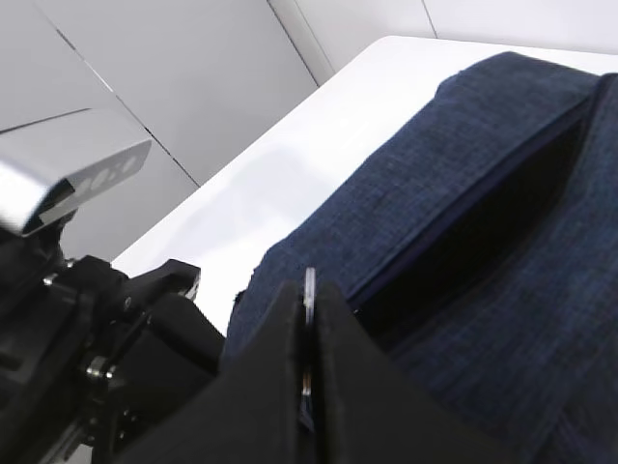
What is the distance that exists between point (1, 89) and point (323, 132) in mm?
644

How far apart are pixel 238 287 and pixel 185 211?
0.837 feet

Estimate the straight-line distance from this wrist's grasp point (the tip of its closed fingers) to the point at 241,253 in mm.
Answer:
468

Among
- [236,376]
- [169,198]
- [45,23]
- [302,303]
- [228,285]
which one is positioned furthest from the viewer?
[169,198]

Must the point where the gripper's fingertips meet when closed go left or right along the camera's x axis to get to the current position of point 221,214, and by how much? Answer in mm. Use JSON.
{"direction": "left", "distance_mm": 128}

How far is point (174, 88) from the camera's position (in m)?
1.05

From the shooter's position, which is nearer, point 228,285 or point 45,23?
point 228,285

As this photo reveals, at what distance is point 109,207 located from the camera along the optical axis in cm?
108.4

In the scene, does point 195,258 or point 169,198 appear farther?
point 169,198

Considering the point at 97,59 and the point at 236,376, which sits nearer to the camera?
the point at 236,376

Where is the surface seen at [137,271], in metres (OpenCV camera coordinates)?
(-0.253, 0.083, 0.694)

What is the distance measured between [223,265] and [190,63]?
62.7 cm

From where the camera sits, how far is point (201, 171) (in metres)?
1.16

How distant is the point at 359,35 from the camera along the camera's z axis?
2.878 feet

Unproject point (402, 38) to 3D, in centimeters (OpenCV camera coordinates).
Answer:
(14.7, -28.4, 76.8)

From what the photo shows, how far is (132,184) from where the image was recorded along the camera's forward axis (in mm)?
1089

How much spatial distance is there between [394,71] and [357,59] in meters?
0.12

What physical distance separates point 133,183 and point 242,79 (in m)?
0.35

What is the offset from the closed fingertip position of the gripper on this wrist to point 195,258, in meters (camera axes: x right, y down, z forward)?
(-0.153, 0.034, 0.511)

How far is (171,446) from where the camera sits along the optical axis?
59mm

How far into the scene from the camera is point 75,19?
910mm

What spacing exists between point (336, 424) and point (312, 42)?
106.8 cm

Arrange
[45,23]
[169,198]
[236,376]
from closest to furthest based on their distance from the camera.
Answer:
[236,376] < [45,23] < [169,198]

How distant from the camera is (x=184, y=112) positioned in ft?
3.55

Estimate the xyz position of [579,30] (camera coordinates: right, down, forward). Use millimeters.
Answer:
(276, -188, 490)

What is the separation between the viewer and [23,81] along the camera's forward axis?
0.91 metres

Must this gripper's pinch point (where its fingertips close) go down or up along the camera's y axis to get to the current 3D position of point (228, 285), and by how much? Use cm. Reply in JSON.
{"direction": "down", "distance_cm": 5.8}
